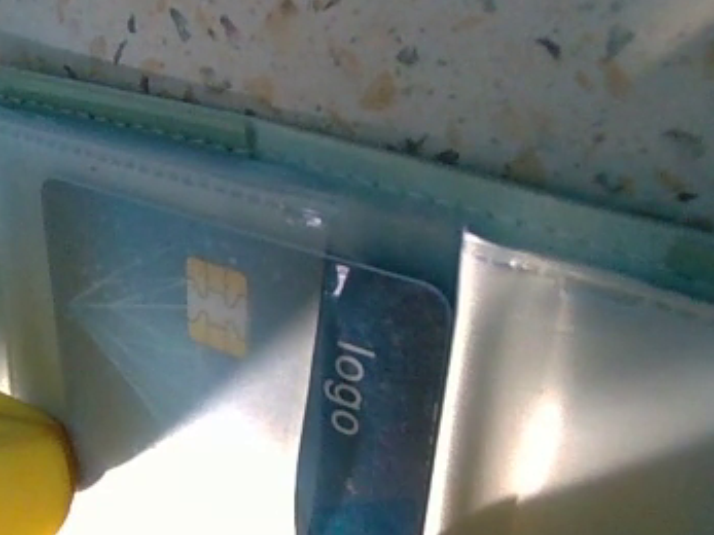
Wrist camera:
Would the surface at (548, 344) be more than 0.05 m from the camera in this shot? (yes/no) yes
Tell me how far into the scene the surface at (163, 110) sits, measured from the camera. approx. 0.096 m
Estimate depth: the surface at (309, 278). approx. 0.084 m
